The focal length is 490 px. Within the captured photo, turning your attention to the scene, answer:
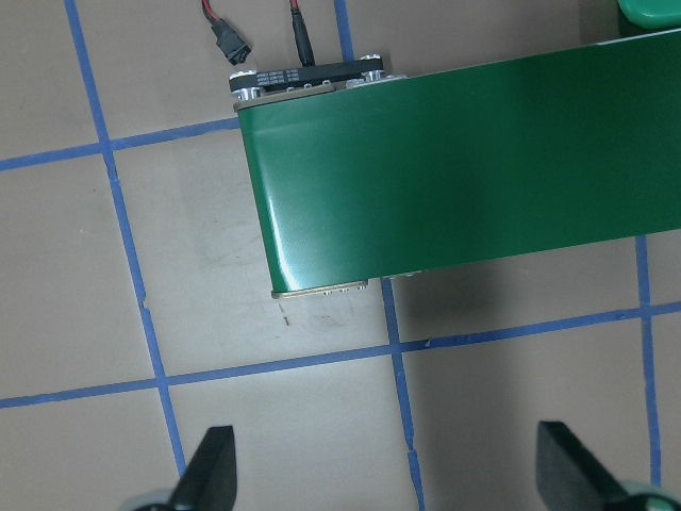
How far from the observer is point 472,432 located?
1.635 ft

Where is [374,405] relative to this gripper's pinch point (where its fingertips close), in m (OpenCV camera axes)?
(0.018, 0.091, 0.338)

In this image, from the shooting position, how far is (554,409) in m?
0.49

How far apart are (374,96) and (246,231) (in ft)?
0.59

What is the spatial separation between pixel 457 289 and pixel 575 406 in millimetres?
169

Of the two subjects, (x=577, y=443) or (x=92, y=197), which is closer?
(x=577, y=443)

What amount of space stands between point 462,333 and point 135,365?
1.081 feet

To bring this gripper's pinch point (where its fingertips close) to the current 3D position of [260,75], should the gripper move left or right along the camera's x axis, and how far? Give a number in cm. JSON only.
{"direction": "left", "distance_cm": 7.7}

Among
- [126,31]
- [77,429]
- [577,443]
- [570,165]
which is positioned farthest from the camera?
[77,429]

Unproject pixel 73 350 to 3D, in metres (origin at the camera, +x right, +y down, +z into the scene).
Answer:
(-0.274, 0.095, 0.501)

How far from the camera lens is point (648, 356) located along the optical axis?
0.48 meters

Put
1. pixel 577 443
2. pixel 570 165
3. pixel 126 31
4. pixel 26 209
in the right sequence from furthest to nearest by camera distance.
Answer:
pixel 26 209, pixel 126 31, pixel 570 165, pixel 577 443

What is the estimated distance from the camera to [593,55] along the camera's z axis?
1.212 ft

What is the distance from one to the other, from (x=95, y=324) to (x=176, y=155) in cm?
18.9

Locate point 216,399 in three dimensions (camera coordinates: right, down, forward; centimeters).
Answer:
(-13.0, 14.5, 50.4)

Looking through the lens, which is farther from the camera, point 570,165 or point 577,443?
point 570,165

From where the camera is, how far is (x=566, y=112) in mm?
376

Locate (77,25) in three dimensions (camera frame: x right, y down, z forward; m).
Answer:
(-0.241, -0.211, 0.446)

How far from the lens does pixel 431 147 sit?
0.38 meters

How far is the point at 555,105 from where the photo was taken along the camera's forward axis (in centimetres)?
37.6

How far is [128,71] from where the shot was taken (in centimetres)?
45.1

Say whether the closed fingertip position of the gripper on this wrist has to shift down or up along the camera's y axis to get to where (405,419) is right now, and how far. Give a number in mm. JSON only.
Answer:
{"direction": "down", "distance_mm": 107}

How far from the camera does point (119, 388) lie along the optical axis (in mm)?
507

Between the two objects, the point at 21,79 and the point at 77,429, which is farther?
the point at 77,429

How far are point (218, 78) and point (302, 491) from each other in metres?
0.42

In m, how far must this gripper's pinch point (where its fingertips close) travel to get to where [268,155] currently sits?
0.28

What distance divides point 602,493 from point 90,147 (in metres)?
0.49
